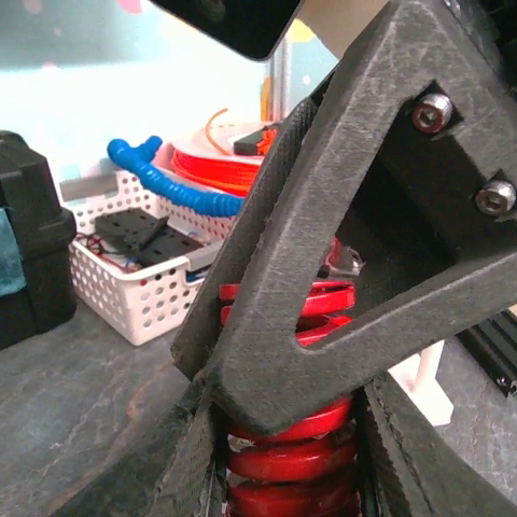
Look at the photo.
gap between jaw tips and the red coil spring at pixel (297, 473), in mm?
18 millimetres.

